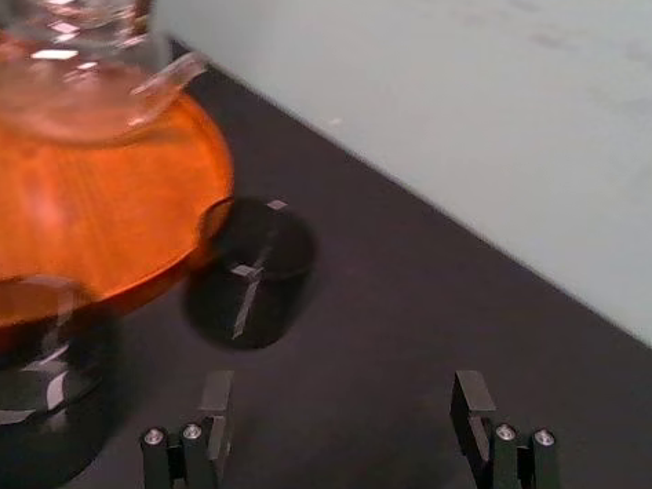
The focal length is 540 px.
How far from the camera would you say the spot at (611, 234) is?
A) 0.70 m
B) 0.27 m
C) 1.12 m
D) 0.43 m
D) 0.43 m
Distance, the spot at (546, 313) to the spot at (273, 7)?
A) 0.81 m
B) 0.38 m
B) 0.38 m
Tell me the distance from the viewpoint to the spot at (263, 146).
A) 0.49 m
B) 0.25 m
A) 0.49 m
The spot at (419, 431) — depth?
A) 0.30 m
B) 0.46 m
A) 0.30 m
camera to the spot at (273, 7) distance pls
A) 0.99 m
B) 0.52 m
B) 0.52 m
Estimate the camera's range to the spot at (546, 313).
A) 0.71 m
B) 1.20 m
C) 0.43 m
C) 0.43 m
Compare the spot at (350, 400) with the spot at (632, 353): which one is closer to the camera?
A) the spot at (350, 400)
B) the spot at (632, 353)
A) the spot at (350, 400)
